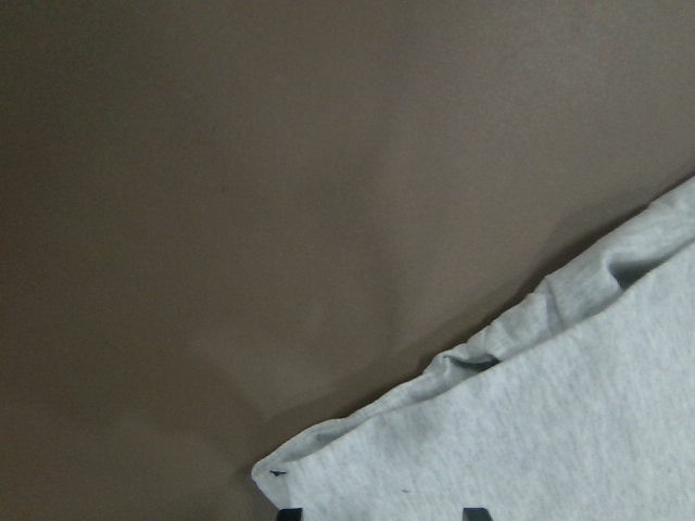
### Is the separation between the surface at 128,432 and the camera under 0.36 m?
yep

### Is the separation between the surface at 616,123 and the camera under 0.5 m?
yep

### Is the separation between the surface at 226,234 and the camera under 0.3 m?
yep

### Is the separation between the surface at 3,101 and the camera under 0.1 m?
nope

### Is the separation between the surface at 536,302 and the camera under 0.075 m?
nope

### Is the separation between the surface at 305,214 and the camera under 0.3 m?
yep

